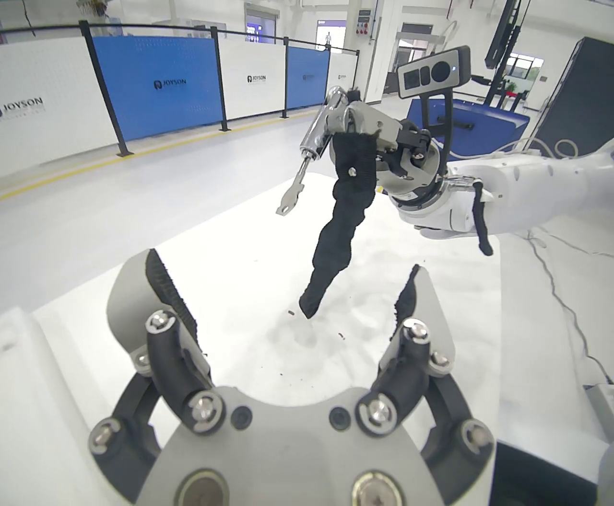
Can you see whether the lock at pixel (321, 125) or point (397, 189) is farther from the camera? point (397, 189)
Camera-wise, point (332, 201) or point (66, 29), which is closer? point (332, 201)
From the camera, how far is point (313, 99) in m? 4.68 m
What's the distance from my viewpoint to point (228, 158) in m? 2.48 m
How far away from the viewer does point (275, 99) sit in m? 3.92 m
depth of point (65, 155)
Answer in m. 2.02 m
